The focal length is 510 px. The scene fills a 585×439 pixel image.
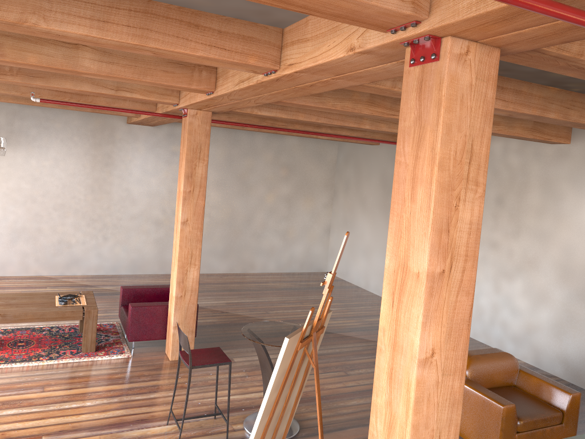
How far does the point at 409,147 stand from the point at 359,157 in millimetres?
9280

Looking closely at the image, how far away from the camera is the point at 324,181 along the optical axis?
40.2 feet

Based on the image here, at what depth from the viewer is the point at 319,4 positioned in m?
1.96

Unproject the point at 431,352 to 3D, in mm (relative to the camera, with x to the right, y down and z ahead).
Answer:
(596, 672, 2177)

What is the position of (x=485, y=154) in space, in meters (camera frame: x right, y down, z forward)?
(0.84, -0.18, 2.21)

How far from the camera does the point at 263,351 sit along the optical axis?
462 cm

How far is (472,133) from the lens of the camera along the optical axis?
2169mm

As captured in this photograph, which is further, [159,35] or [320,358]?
[320,358]

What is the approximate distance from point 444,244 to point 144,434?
12.0 ft

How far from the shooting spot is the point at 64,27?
109 inches

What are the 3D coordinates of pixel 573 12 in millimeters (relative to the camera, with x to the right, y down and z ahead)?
(861, -564, 1553)

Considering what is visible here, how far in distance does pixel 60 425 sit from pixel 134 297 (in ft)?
8.81

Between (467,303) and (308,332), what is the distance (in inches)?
44.0

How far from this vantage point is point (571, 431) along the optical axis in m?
4.87

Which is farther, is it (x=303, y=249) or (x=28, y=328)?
(x=303, y=249)

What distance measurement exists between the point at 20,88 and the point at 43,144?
3.29 m

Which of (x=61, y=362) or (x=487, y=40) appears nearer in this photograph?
(x=487, y=40)

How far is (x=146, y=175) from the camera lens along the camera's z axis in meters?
10.4

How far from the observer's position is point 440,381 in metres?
2.21

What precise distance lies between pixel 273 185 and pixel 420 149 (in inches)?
376

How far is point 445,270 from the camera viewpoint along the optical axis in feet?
7.12

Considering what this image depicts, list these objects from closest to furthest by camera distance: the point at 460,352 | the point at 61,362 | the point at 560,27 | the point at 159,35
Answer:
the point at 560,27 → the point at 460,352 → the point at 159,35 → the point at 61,362

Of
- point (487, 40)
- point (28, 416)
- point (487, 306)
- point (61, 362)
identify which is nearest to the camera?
point (487, 40)
